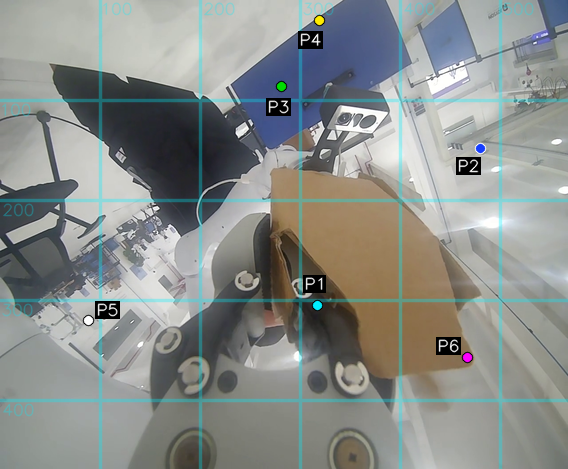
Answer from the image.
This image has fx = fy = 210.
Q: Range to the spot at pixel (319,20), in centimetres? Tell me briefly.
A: Approximately 43.9 centimeters.
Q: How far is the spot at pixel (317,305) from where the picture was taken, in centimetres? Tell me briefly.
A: Estimated at 8.5 centimeters.
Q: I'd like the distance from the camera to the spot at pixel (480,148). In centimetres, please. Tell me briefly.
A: Depth: 452.5 centimeters.
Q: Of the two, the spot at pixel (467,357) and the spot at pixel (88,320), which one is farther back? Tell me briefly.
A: Looks like the spot at pixel (88,320).
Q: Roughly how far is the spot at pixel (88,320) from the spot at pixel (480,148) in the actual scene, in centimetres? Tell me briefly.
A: Close to 1010.4 centimeters.
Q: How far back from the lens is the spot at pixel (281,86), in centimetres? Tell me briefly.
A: I'd say 50.8 centimeters.
